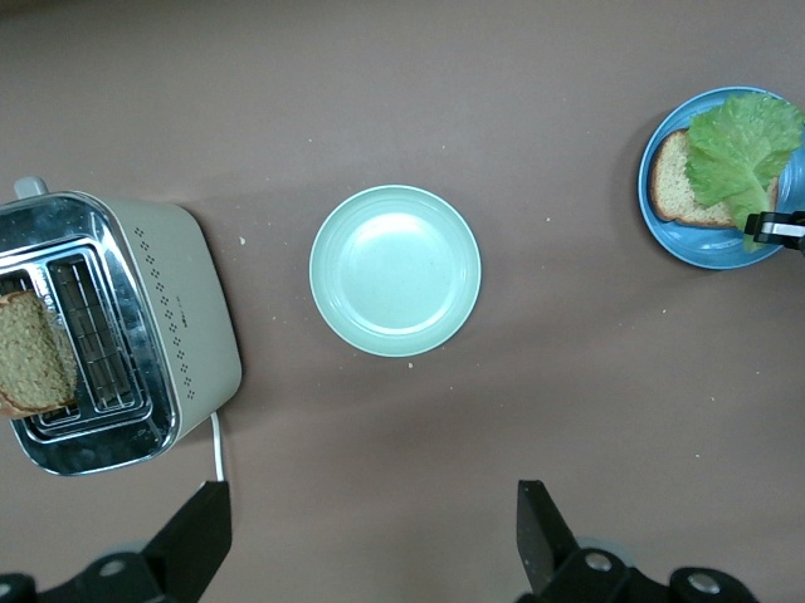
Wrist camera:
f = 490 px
To approach the toaster from its side facing away from the gripper, should you come in from the right or left, in the camera's view?
left
Would the toaster survive a crop that discards everything to the left of the gripper?
no
